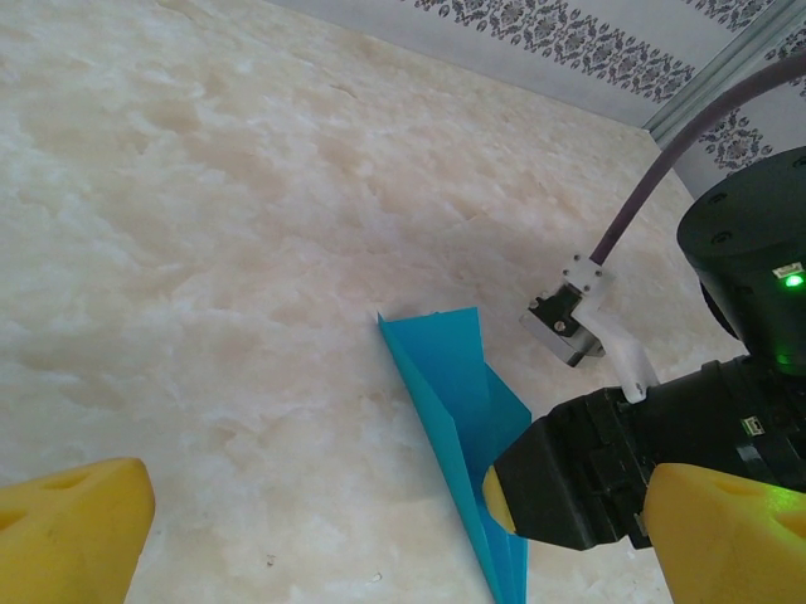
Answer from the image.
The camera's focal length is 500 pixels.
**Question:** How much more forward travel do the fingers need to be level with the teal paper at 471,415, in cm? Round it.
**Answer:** 18

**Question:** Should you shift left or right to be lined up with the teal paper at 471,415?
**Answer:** right

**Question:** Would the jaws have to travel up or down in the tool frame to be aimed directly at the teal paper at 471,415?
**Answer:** down

